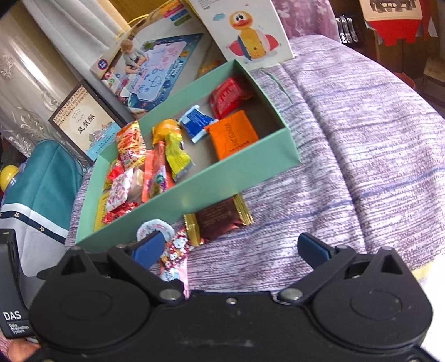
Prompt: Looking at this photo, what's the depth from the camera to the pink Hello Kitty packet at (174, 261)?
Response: Looks like 220 millimeters.

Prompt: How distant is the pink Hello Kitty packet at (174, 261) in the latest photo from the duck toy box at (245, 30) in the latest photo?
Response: ~408 millimeters

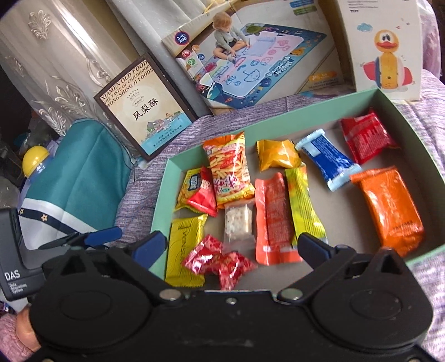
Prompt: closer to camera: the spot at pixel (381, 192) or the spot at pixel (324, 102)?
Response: Closer: the spot at pixel (381, 192)

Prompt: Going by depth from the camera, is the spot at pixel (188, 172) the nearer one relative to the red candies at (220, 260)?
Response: no

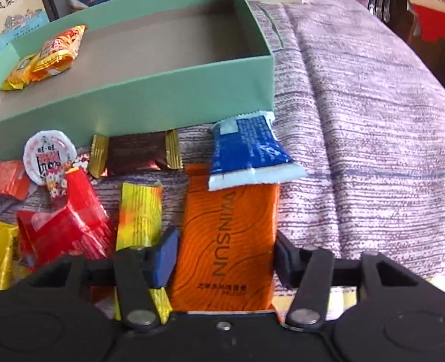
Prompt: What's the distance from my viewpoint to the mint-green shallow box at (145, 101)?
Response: Estimated at 201 millimeters.

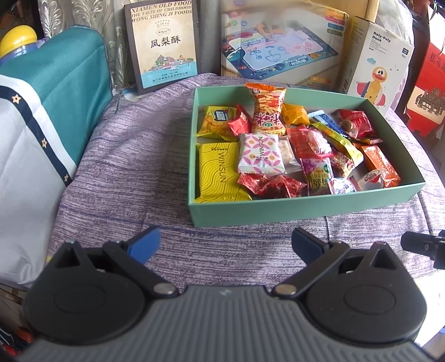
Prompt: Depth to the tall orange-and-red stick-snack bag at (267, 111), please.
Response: Around 306 millimeters.

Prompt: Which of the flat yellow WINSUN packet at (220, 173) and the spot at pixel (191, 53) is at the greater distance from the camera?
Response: Looks like the spot at pixel (191, 53).

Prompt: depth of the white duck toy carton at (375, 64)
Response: The camera is 327 millimeters from the white duck toy carton at (375, 64).

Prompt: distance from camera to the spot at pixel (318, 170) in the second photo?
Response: I'd say 268 millimeters.

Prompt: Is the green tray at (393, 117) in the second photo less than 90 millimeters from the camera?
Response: no

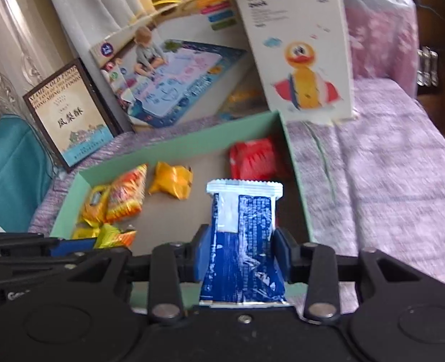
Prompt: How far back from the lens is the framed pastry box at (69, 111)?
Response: Somewhere near 532 millimeters.

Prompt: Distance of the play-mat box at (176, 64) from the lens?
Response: The camera is 453 millimeters from the play-mat box at (176, 64).

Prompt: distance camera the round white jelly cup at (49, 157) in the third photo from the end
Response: Roughly 203 millimeters from the viewpoint.

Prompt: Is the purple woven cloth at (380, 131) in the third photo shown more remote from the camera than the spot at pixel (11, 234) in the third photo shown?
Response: yes

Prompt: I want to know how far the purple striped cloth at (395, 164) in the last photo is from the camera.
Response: It's 290 millimeters away.

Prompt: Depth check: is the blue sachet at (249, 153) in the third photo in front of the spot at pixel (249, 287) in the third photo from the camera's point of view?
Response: no

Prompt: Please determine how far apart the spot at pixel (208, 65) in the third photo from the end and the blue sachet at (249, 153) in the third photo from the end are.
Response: I'd say 77 millimeters.

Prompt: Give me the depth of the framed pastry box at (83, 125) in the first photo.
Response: I'd say 490 millimeters.

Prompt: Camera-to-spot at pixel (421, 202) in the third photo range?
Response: Roughly 167 millimeters.

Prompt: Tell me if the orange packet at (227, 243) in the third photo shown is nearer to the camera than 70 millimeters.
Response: no

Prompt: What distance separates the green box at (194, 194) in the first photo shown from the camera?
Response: Close to 230 millimeters.

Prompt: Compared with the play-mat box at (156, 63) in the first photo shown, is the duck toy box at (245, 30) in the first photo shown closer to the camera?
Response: yes

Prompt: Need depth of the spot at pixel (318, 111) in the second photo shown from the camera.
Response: Depth: 272 millimeters.

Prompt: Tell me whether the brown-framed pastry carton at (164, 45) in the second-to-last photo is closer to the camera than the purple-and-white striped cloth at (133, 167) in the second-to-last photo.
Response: no

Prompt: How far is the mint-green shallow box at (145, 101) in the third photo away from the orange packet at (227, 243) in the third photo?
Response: It comes to 129 millimeters.

